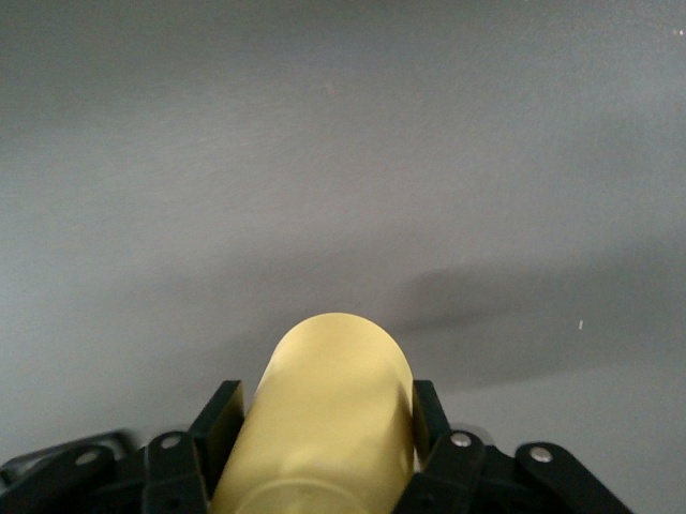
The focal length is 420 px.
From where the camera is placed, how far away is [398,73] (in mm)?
225

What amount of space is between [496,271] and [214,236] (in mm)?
177

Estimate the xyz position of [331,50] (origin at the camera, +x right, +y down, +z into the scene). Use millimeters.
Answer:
(-8, -114, 227)

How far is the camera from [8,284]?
30.3cm

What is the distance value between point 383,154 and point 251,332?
147mm

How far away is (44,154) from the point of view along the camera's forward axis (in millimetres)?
271

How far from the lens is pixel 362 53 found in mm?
225

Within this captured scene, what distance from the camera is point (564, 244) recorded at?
236 millimetres

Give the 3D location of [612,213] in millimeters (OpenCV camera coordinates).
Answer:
(147, -25, 227)

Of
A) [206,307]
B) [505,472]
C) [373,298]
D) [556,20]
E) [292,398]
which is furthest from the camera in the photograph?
[206,307]

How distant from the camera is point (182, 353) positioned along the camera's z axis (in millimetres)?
296

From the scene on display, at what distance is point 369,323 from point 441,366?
11.6 cm

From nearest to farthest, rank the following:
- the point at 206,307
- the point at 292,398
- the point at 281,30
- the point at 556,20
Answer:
the point at 292,398
the point at 556,20
the point at 281,30
the point at 206,307

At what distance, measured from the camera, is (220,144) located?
0.823ft

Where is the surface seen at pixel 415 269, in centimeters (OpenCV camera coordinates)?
(4.2, 0.6, 25.3)

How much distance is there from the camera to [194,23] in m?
0.234

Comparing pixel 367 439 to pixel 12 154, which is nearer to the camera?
pixel 367 439

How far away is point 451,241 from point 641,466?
0.194 meters

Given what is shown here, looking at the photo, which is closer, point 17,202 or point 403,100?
point 403,100

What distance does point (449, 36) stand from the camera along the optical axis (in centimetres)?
21.6

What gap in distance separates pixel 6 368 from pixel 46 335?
0.052m

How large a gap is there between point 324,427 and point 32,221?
284 millimetres

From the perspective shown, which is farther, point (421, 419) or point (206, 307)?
point (206, 307)
